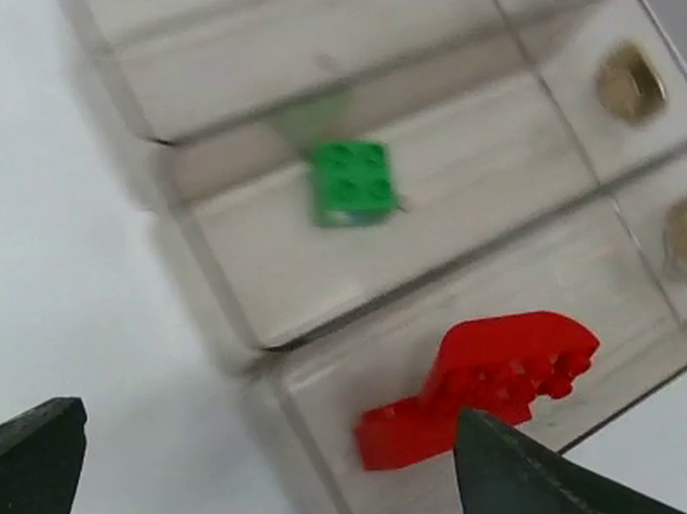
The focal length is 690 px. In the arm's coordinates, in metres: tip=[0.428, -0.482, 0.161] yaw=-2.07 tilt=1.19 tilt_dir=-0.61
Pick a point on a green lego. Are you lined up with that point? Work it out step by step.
Green lego: pixel (354, 182)
Going straight down, the gripper lands at: (185, 476)
Offset right in the picture ≈ 0.062 m
Offset up in the picture ≈ 0.125 m
Picture right, in the arm's axes = (cos(yaw), sin(yaw)) = (cos(-2.07), sin(-2.07)) = (-0.479, -0.878)
Picture up, in the arm's axes = (-sin(yaw), cos(yaw)) = (0.878, -0.479)
Move = offset right × picture right + offset up × picture up = 0.062 × (-0.479, -0.878) + 0.125 × (0.878, -0.479) = (0.080, -0.114) m
New position = tip + move = (0.428, -0.482) + (0.080, -0.114) = (0.508, -0.596) m
Length of the move = √(0.080² + (-0.114)²) = 0.139 m
Lined up (within 0.02 m)? 0.139 ≥ 0.02, so no
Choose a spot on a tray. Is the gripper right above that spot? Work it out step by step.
Tray: pixel (258, 25)
Going straight down, the gripper lands at: (185, 476)
Offset right in the picture ≈ 0.020 m
Offset up in the picture ≈ 0.209 m
Picture right, in the arm's axes = (cos(yaw), sin(yaw)) = (cos(-2.07), sin(-2.07)) = (-0.479, -0.878)
Picture up, in the arm's axes = (-sin(yaw), cos(yaw)) = (0.878, -0.479)
Move = offset right × picture right + offset up × picture up = 0.020 × (-0.479, -0.878) + 0.209 × (0.878, -0.479) = (0.174, -0.118) m
New position = tip + move = (0.428, -0.482) + (0.174, -0.118) = (0.602, -0.600) m
Length of the move = √(0.174² + (-0.118)²) = 0.210 m
Lined up (within 0.02 m)? 0.210 ≥ 0.02, so no
